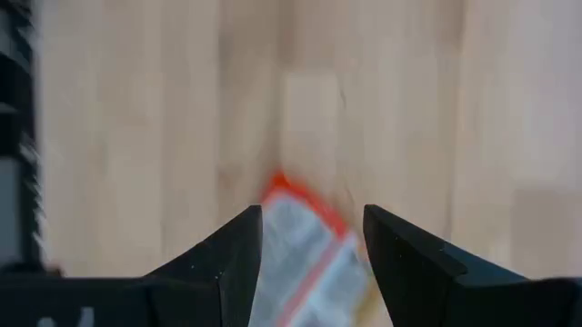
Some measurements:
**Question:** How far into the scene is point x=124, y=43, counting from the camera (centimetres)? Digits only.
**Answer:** 23.1

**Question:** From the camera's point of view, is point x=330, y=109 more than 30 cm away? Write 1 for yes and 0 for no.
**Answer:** 0

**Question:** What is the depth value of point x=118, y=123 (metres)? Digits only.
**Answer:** 0.235

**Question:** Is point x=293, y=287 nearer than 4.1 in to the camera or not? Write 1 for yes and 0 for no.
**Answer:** 0

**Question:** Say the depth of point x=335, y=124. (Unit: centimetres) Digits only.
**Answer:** 22.7

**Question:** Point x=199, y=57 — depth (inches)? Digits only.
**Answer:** 9.0

